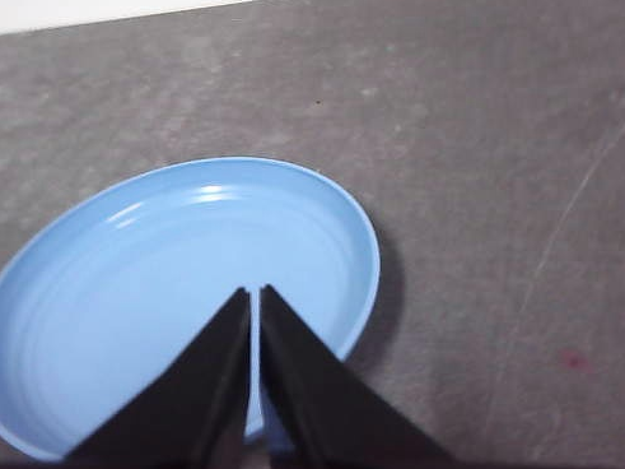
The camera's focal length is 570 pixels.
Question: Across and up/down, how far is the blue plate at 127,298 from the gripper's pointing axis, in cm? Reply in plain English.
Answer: Shift 6.7 cm left and 10.4 cm down.

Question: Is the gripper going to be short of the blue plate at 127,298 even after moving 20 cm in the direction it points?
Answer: no

